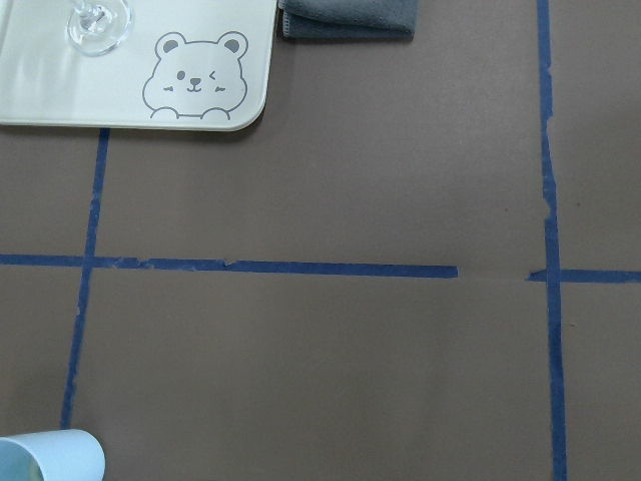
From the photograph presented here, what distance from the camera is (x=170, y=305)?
400 mm

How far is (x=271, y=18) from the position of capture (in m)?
0.437

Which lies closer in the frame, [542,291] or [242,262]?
[542,291]

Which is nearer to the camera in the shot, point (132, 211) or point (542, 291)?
point (542, 291)

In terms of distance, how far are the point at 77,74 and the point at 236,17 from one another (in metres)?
0.168

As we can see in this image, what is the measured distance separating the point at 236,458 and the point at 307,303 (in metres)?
0.135

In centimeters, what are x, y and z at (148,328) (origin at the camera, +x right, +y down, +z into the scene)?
(-14.9, 7.7, 39.9)

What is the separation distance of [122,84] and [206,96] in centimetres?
8.9

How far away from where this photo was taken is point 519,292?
14.27 inches

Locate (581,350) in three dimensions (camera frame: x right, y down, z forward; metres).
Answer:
(0.196, 0.084, 0.348)

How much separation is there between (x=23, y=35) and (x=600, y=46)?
0.553 metres

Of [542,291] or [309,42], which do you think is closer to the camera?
[542,291]

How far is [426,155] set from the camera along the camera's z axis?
394mm

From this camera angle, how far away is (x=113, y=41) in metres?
0.457

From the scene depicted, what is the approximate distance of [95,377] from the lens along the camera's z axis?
1.303ft

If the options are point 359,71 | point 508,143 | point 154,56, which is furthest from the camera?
point 154,56

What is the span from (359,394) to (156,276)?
7.89 inches

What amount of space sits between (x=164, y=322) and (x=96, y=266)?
0.278ft

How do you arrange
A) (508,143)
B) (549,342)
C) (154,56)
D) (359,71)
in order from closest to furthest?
(549,342) → (508,143) → (359,71) → (154,56)

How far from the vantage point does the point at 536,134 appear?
0.384 m

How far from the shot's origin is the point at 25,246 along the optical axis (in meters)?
0.431

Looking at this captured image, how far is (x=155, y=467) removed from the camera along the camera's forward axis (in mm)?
376

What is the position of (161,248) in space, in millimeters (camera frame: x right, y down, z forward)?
(-142, 8, 411)
